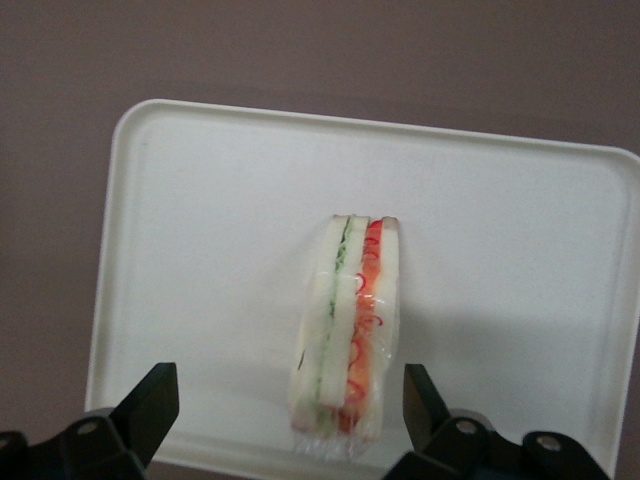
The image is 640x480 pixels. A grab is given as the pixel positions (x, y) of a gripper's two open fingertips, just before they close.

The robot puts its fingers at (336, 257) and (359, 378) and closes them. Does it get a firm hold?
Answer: No

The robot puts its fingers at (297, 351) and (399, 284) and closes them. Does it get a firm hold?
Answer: No

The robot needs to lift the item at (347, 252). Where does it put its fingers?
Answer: [[287, 309], [409, 327]]

